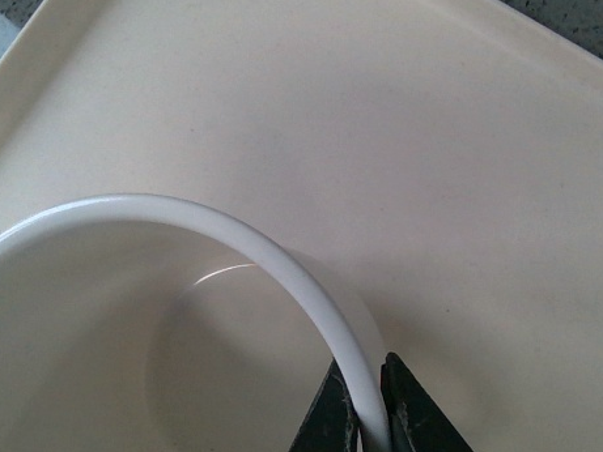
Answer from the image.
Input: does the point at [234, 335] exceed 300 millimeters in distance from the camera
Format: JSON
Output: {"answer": false}
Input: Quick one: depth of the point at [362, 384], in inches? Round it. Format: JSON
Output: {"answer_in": 3}
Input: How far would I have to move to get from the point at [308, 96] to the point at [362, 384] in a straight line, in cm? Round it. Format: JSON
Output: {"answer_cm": 14}
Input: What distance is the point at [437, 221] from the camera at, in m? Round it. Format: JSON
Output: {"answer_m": 0.19}
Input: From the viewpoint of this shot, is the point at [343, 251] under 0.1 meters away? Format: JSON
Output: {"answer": false}
